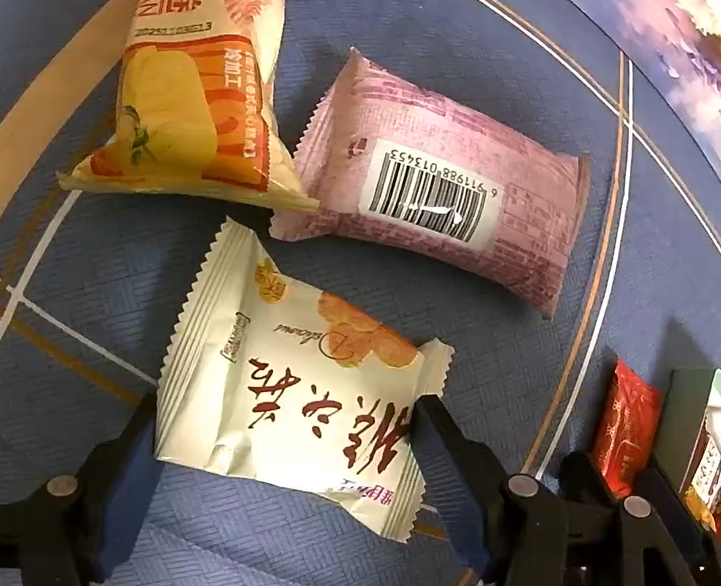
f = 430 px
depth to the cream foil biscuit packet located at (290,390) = 10.6 cm.
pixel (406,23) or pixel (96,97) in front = Pixel (96,97).
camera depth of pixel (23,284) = 10.1 cm.
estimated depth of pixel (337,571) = 12.6 cm.
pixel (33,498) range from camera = 5.8 cm.
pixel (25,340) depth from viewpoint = 10.0 cm.
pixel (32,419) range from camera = 9.8 cm.
